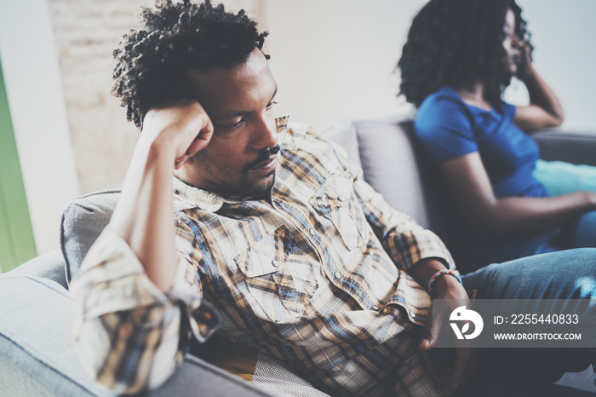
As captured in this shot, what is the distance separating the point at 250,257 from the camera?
818mm

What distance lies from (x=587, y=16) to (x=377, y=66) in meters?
1.09

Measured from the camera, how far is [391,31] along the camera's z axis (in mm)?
2543

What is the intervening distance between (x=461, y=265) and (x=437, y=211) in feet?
0.64

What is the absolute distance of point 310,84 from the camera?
8.83 feet

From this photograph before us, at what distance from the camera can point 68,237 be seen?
0.82 m

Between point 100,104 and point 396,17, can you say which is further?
point 396,17

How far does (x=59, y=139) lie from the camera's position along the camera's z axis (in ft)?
5.67

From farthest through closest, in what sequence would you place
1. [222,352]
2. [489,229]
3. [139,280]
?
[489,229] > [222,352] > [139,280]

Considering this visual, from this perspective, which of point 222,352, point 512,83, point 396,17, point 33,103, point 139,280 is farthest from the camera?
point 396,17

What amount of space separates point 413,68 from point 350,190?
0.80 metres

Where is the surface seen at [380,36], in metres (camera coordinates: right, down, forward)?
(0.50, -0.99, 2.56)

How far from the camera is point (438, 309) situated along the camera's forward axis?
0.92 meters

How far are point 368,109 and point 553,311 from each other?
2.04m

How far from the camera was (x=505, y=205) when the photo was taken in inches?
51.1

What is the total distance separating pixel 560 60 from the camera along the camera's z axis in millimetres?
2127

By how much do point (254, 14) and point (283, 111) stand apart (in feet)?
5.90

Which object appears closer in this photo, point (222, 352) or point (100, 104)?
point (222, 352)

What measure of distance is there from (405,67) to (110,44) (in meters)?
1.47

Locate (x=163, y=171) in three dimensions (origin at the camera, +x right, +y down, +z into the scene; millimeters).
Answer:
(-209, -42, 648)

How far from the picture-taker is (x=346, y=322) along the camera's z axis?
0.84 metres

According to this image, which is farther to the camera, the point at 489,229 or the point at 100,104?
the point at 100,104

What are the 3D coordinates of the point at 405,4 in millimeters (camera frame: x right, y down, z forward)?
(639, -1148, 2482)
